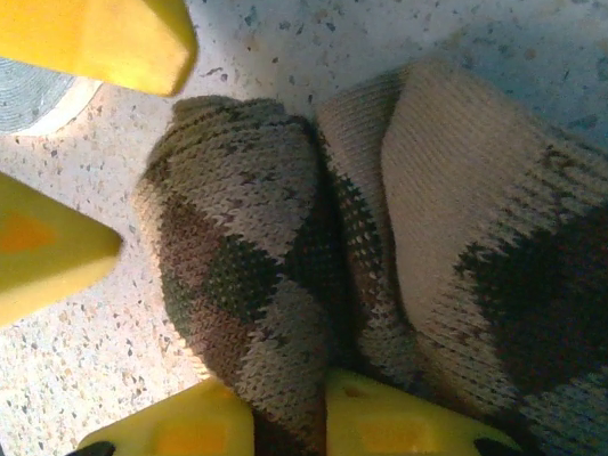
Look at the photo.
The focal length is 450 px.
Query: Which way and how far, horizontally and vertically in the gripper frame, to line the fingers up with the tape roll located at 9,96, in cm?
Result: 9.9 cm to the left / 4.5 cm up
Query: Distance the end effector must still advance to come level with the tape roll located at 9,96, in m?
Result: Around 0.091 m
